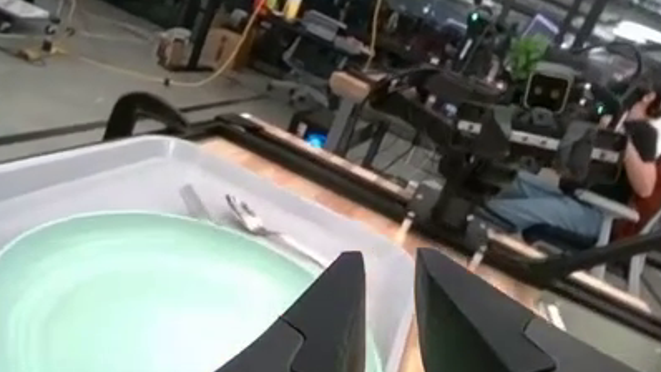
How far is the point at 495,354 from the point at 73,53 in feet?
14.24

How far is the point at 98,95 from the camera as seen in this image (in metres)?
3.29

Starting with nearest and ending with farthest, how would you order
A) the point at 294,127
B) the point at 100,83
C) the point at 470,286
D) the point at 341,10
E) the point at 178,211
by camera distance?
the point at 470,286
the point at 178,211
the point at 294,127
the point at 100,83
the point at 341,10

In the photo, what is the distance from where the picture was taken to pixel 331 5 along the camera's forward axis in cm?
473.0

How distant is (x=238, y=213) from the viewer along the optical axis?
0.58m

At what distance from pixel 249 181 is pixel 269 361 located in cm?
60.1

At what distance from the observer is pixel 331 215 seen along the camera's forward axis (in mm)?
640

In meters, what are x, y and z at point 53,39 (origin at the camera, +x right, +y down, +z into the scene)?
(-1.889, -1.004, 3.672)

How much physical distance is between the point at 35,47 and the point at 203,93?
3.782 ft

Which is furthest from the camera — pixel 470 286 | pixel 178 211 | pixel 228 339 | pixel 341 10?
pixel 341 10

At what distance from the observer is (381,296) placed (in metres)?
0.54

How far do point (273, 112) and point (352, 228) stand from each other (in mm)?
3773

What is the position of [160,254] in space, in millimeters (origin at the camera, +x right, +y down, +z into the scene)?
(-133, 54, 424)

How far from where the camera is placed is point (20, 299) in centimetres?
32.0

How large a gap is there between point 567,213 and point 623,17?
134.15 inches

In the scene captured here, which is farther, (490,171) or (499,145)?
(490,171)

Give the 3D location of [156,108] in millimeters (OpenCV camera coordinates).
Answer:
(-226, -101, 704)

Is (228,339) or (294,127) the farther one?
(294,127)

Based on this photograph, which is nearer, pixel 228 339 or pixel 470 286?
pixel 470 286

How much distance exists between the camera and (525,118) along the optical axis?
1.945 ft

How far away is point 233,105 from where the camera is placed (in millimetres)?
4135

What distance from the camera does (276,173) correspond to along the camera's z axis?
2.499 feet

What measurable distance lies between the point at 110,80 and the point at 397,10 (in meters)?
2.53
